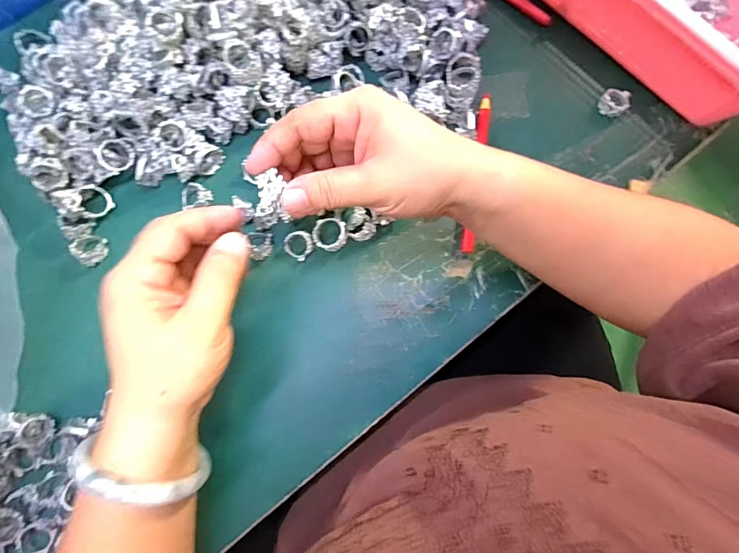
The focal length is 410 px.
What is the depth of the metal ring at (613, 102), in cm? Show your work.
Endpoints: (597, 103), (631, 103)
Real size ~ 2.9 cm
Size in pixels = 631 - 597 = 34 px
Depth = focal length * real size / size in pixels = 410 * 2.9 / 34 = 35.0 cm
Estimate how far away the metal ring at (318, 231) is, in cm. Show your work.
Endpoints: (311, 234), (348, 234)
Real size ~ 2.8 cm
Size in pixels = 348 - 311 = 37 px
Depth = focal length * real size / size in pixels = 410 * 2.8 / 37 = 31.0 cm
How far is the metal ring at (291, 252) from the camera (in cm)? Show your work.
Endpoints: (298, 230), (298, 261)
Real size ~ 2.4 cm
Size in pixels = 261 - 230 = 31 px
Depth = focal length * real size / size in pixels = 410 * 2.4 / 31 = 31.7 cm
